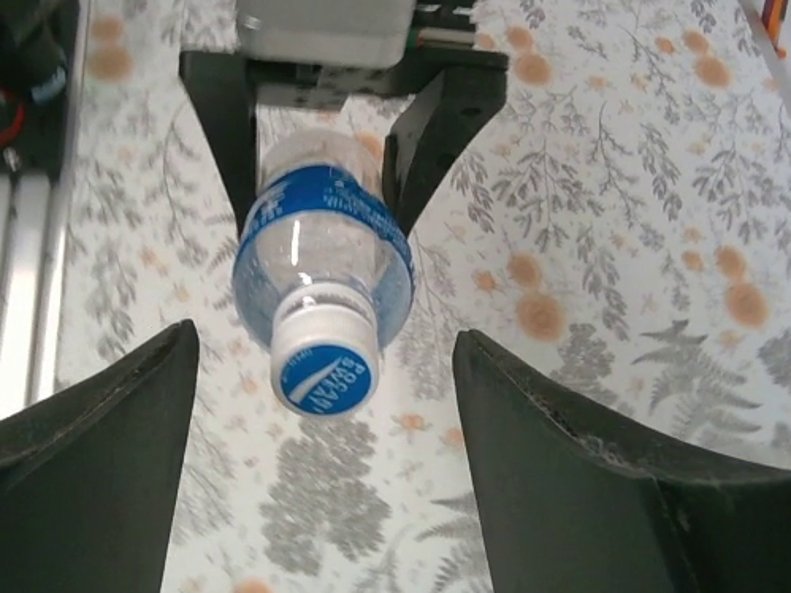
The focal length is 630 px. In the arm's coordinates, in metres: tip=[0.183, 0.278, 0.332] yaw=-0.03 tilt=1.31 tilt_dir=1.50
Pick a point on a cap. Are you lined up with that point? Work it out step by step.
Cap: pixel (327, 363)
Going straight down, the gripper lands at: (317, 359)
Gap right in the image: about 0.003 m
Gap up in the image: about -0.001 m
Image right, in the arm's axes = (cos(yaw), sin(yaw)) = (cos(-0.03), sin(-0.03)) = (1.000, -0.030)
Image up, in the arm's axes = (-sin(yaw), cos(yaw)) = (0.030, 1.000)
Move = gap right * image right + gap up * image up = 0.003 * (1.000, -0.030) + (-0.001) * (0.030, 1.000) = (0.003, -0.001) m
Target = tip + move = (0.183, 0.278) + (0.003, -0.001) = (0.186, 0.277) m
Distance to move = sqrt(0.003^2 + (-0.001)^2) = 0.003 m
Lined up (within 0.02 m)? 0.003 < 0.02, so yes
